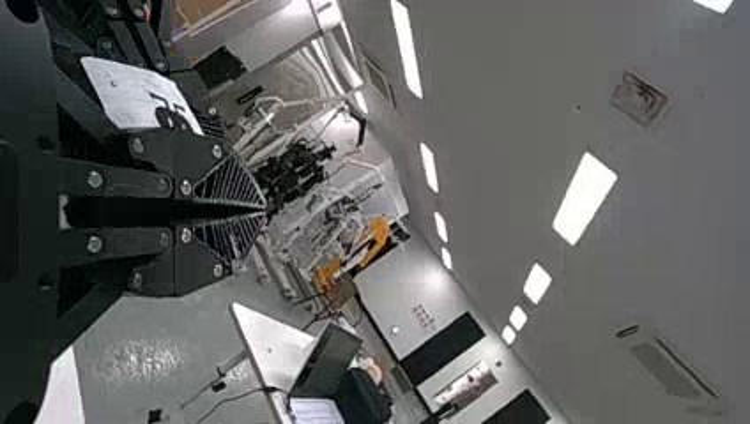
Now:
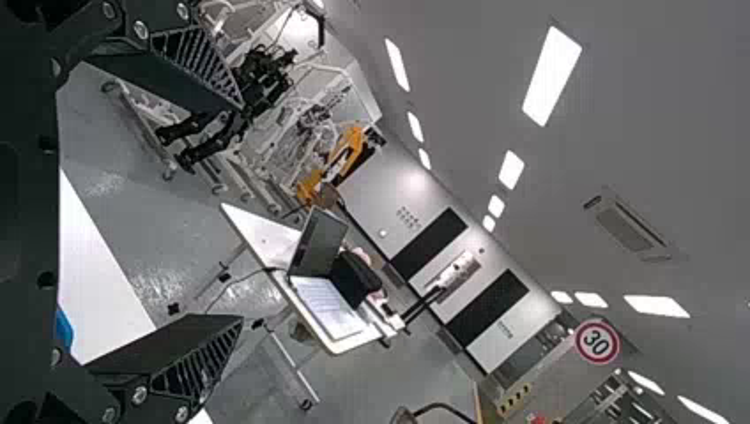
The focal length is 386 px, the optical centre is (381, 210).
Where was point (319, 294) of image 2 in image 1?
[318, 421]
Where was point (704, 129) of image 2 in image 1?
out of view
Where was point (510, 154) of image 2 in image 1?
[537, 267]
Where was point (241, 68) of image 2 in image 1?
[280, 157]
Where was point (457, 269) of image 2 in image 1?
[471, 381]
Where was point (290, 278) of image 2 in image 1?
[290, 401]
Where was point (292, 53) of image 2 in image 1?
[331, 149]
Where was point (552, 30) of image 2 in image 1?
[587, 157]
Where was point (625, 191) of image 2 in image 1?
[664, 326]
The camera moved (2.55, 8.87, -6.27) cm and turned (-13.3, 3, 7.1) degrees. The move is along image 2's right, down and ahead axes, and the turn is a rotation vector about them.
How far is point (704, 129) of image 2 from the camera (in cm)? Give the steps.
Match in image 1: out of view, so can't triangulate
Estimated depth ≈ 224.7 cm
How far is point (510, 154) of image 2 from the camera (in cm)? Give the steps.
Match in image 1: (537, 267)
Lens distortion: small
Without the rotation = (537, 267) rotated by (13.3, -3, -7.1) degrees = (514, 159)
Parallax in y = 159 - 154 = 5 px, too small to triangulate
Estimated depth ≈ 489.8 cm
